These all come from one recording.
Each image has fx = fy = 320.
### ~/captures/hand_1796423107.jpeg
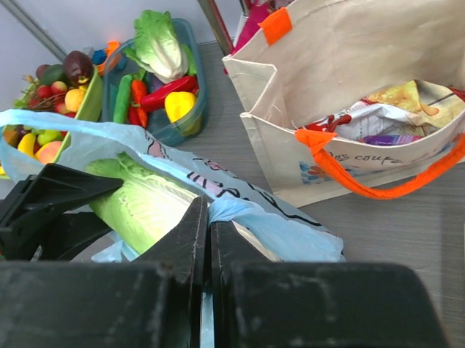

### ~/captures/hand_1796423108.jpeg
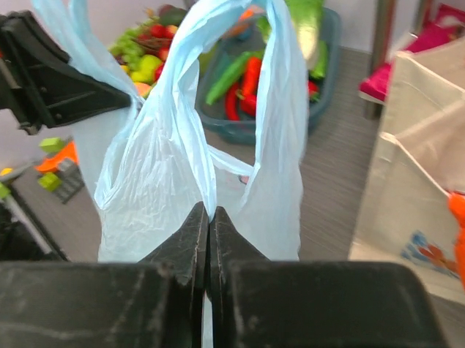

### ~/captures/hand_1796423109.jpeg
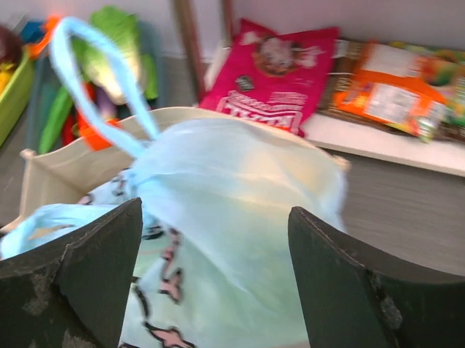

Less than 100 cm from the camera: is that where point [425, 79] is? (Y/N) Y.
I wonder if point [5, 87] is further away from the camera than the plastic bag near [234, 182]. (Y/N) Y.
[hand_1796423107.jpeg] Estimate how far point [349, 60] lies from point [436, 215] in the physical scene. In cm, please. Around 25.7 cm, point to point.
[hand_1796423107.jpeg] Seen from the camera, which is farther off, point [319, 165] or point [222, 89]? Point [222, 89] lies farther out.
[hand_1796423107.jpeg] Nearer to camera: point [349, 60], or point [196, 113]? Point [349, 60] is closer.
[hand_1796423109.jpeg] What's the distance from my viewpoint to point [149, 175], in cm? The depth is 23.4 cm.
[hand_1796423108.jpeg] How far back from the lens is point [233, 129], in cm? Estimated at 53.4 cm.
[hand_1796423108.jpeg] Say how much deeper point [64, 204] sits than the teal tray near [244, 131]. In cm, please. Estimated 10.5 cm.
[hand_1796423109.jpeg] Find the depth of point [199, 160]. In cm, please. Depth: 22.4 cm.
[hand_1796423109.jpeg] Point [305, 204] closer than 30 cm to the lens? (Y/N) Y.
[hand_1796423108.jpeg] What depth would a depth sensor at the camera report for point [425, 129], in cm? Roughly 24.7 cm from the viewpoint.
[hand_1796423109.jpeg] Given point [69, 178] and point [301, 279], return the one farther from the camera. Point [69, 178], by depth.
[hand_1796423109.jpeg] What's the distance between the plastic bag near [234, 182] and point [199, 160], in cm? They're about 3.1 cm apart.
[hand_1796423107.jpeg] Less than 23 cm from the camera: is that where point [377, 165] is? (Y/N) N.
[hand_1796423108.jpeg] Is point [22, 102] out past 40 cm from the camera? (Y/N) N.
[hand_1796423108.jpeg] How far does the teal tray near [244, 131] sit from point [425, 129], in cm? roughly 31.2 cm
